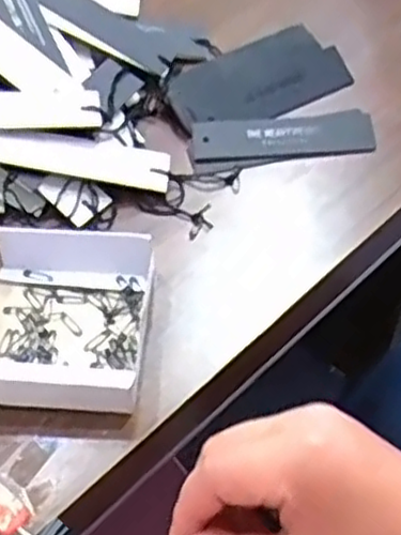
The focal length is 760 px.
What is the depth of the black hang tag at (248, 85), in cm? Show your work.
Edge pixels: (175, 114), (337, 50)
Physical span: about 12.7 cm
Apparent span = sqrt((337 - 175)^2 + (114 - 50)^2) = 174 px
Distance = focal length * physical span / apparent span = 760 * 12.7 / 174 = 55.5 cm
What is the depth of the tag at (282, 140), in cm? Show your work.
Edge pixels: (189, 147), (373, 131)
Physical span: about 12.8 cm
Apparent span = sqrt((373 - 189)^2 + (147 - 131)^2) = 185 px
Distance = focal length * physical span / apparent span = 760 * 12.8 / 185 = 52.6 cm
